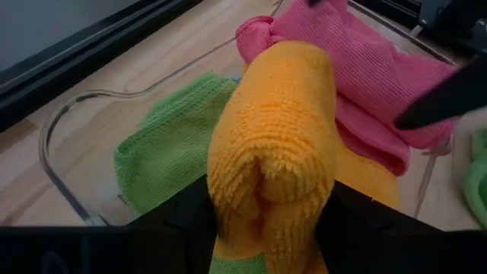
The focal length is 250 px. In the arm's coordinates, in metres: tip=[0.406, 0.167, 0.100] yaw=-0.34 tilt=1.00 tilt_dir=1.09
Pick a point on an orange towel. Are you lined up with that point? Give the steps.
Orange towel: at (279, 156)
Spot straight below the gripper: (268, 182)
Offset right in the image ≈ -0.009 m, ignoring height (the point only appears right of the landing spot because of the viewpoint)
Offset up in the image ≈ -0.014 m, ignoring height (the point only appears above the landing spot because of the viewpoint)
Image right, in the arm's axes = (cos(yaw), sin(yaw)) = (cos(-0.34), sin(-0.34)) = (0.943, -0.333)
Image up, in the arm's axes = (-sin(yaw), cos(yaw)) = (0.333, 0.943)
Move = offset right × image right + offset up × image up = -0.009 × (0.943, -0.333) + (-0.014) × (0.333, 0.943) = (-0.013, -0.010) m
New position = tip + move = (0.406, 0.167) + (-0.013, -0.010) = (0.393, 0.157) m
Length of the move = √((-0.013)² + (-0.010)²) = 0.016 m
Lined up (within 0.02 m)? 0.016 < 0.02, so yes
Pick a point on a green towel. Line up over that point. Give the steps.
Green towel: at (161, 154)
Spot straight below the gripper: (268, 182)
Offset right in the image ≈ -0.055 m
Offset up in the image ≈ 0.032 m
Image right, in the arm's axes = (cos(yaw), sin(yaw)) = (cos(-0.34), sin(-0.34)) = (0.943, -0.333)
Image up, in the arm's axes = (-sin(yaw), cos(yaw)) = (0.333, 0.943)
Move = offset right × image right + offset up × image up = -0.055 × (0.943, -0.333) + 0.032 × (0.333, 0.943) = (-0.041, 0.048) m
New position = tip + move = (0.406, 0.167) + (-0.041, 0.048) = (0.365, 0.215) m
Length of the move = √((-0.041)² + 0.048²) = 0.063 m
Lined up before the move (within 0.02 m)? 0.063 ≥ 0.02, so no
